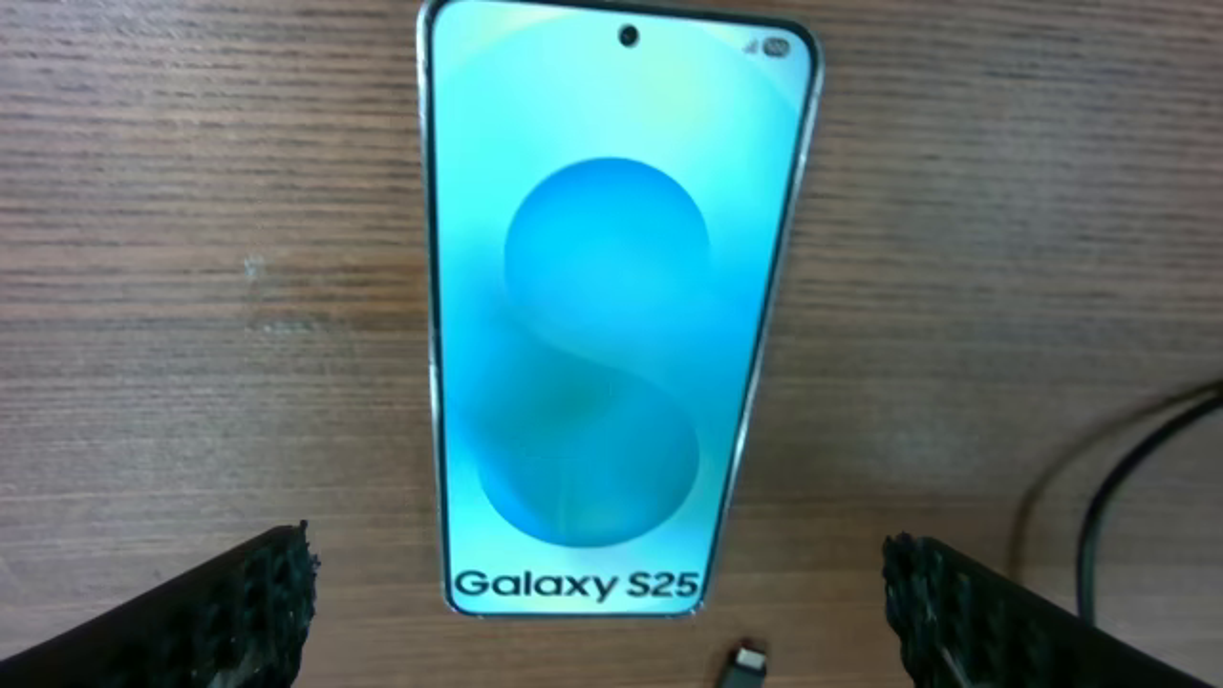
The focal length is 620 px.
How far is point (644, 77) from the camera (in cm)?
11.1
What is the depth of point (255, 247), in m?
0.12
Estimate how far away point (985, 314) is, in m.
0.15
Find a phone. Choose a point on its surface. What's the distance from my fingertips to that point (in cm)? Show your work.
Where the fingertips would meet: at (606, 565), depth ≈ 9.5 cm
Phone: at (618, 115), depth ≈ 11.3 cm
Forward = object depth - fingertip depth = 11.3 - 9.5 = 1.8 cm
Right of the fingertips ≈ 0.2 cm
Down from the fingertips ≈ -7.6 cm
Distance = √(forward² + right² + down²) = √(1.8² + 0.2² + (-7.6)²) = 7.8 cm
